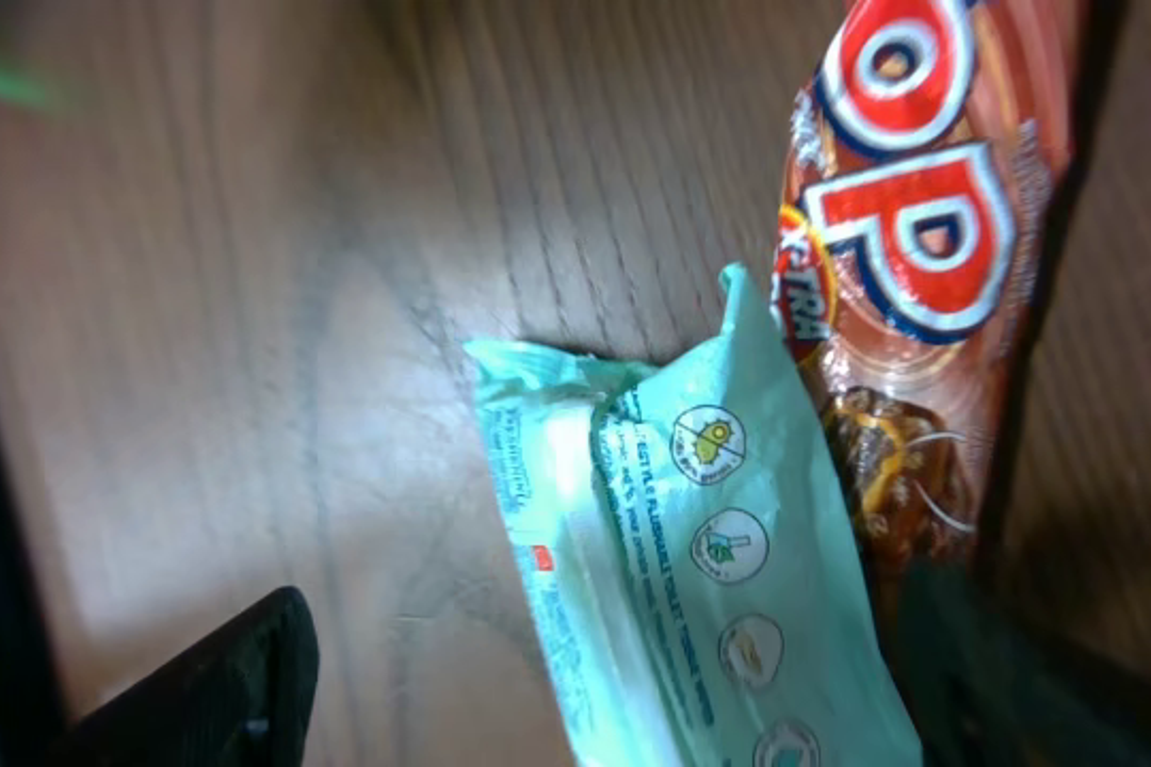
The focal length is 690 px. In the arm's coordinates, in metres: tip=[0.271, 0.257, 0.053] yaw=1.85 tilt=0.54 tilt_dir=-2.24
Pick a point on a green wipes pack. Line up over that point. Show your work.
Green wipes pack: at (672, 510)
Where the gripper would land: (626, 589)
Gap right in the picture ≈ 0.008 m
Gap up in the picture ≈ 0.013 m
Picture right, in the arm's axes = (cos(yaw), sin(yaw)) = (cos(1.85), sin(1.85)) = (-0.276, 0.961)
Picture up, in the arm's axes = (-sin(yaw), cos(yaw)) = (-0.961, -0.276)
Move = gap right · picture right + gap up · picture up = 0.008 · (-0.276, 0.961) + 0.013 · (-0.961, -0.276) = (-0.015, 0.004) m
Goal = tip + move = (0.271, 0.257) + (-0.015, 0.004) = (0.256, 0.261) m
Distance to move = √((-0.015)² + 0.004²) = 0.016 m
Lined up to begin with (within 0.02 m)? 0.016 < 0.02, so yes
